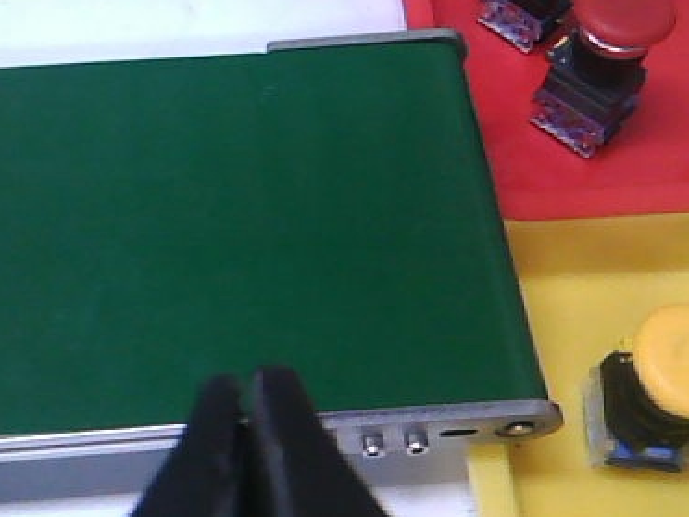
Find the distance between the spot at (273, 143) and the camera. The depth is 335 mm.
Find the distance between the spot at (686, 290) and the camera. The depth is 393 mm.
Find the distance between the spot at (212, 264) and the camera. The depth is 310 mm.
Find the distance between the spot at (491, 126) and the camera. The depth is 428 mm.
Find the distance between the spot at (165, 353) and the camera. The depth is 293 mm.
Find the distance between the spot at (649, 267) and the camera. The depth is 393 mm.
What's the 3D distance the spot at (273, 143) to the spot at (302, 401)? Approximately 238 mm.
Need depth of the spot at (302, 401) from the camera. That's 105 mm.
